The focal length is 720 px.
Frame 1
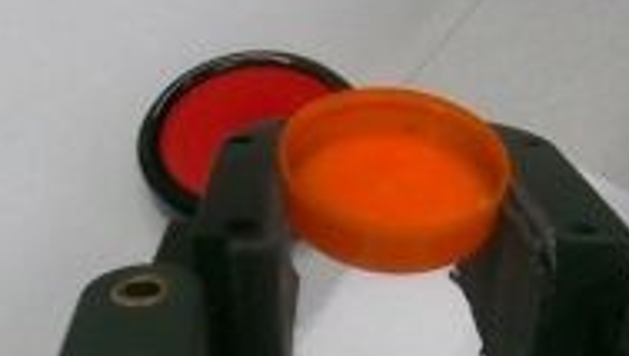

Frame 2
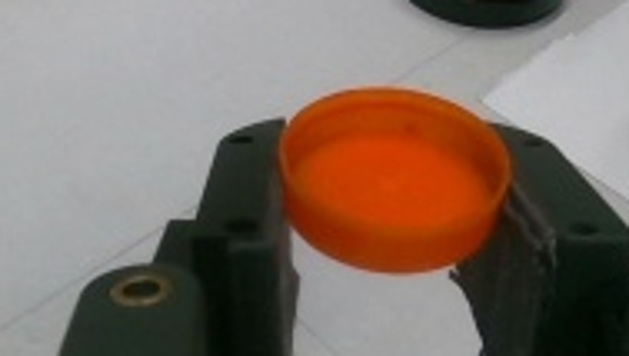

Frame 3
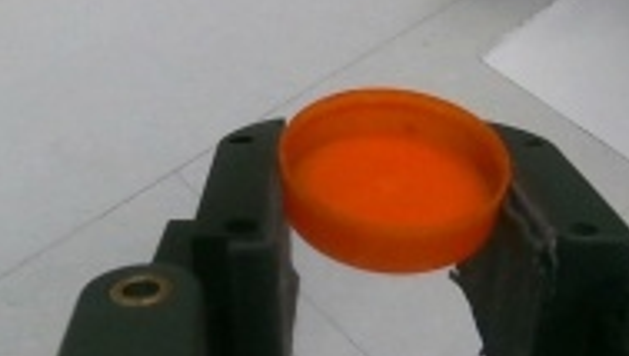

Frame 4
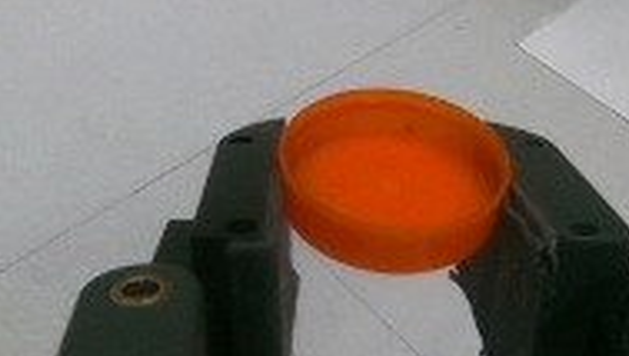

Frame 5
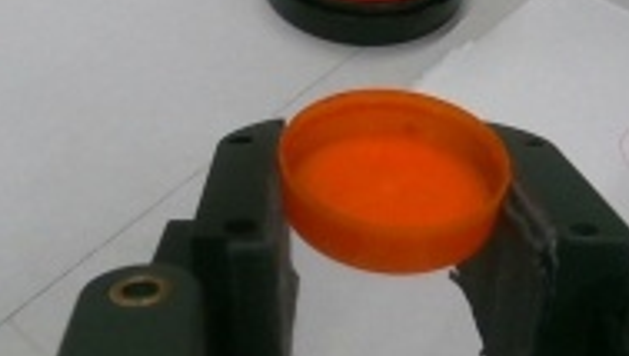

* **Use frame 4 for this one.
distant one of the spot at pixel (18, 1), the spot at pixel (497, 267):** the spot at pixel (18, 1)
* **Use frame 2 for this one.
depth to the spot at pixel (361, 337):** 0.18 m
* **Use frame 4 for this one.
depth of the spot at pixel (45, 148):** 0.19 m
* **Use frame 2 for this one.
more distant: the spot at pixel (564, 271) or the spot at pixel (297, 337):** the spot at pixel (297, 337)
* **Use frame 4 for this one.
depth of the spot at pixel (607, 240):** 0.08 m
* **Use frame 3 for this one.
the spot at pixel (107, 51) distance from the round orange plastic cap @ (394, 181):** 0.15 m
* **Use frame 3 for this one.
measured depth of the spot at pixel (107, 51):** 0.23 m
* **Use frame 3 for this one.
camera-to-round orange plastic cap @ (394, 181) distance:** 0.11 m
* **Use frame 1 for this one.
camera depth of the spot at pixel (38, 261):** 0.21 m
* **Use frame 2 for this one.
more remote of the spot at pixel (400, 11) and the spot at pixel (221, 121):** the spot at pixel (400, 11)
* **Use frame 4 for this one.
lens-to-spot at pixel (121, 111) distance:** 0.20 m
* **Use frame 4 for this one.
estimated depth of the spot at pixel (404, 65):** 0.22 m
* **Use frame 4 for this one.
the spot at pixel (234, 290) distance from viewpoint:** 0.08 m
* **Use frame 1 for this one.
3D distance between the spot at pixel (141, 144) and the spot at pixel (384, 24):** 0.10 m
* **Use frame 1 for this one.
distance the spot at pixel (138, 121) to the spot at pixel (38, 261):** 0.06 m
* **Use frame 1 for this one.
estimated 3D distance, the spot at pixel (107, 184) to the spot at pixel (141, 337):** 0.16 m
